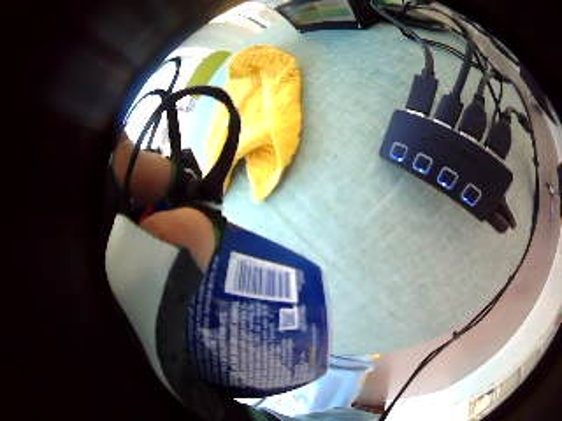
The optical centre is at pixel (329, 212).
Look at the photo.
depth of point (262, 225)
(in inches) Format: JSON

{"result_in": 7.1}

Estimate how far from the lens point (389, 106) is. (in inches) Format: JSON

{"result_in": 3.9}

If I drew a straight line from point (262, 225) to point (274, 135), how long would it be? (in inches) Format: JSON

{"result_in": 4.6}

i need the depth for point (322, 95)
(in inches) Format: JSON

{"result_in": 4.8}

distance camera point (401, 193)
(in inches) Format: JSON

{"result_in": 4.4}

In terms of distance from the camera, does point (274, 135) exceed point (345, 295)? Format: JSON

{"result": false}

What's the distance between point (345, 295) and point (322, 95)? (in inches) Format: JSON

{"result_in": 9.0}

